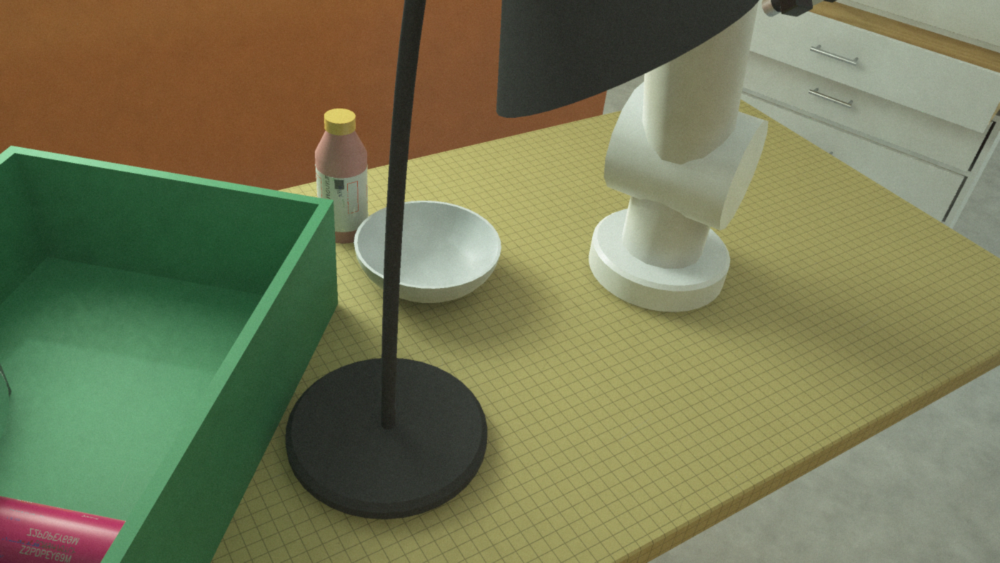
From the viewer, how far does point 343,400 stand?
2.253 ft

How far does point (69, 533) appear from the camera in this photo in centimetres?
53.0

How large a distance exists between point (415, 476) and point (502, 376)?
0.481 feet

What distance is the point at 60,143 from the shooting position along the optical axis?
1049 mm

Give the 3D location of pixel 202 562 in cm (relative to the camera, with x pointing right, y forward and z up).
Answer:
(-20.3, 56.9, -19.2)

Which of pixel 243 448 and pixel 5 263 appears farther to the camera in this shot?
pixel 5 263

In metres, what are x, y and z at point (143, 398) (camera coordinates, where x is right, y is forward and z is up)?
(-0.294, 0.689, -0.097)

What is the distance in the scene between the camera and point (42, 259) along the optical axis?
0.809 metres

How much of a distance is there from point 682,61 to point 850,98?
174.9 centimetres

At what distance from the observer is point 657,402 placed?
29.18 inches

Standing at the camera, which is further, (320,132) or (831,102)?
(831,102)

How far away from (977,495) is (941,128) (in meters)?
0.911

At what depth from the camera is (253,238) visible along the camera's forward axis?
2.491 ft

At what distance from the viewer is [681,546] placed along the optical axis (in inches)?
61.11

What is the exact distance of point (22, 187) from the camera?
2.499ft

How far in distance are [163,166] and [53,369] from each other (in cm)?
50.1

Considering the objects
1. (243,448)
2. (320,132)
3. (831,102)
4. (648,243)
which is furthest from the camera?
(831,102)
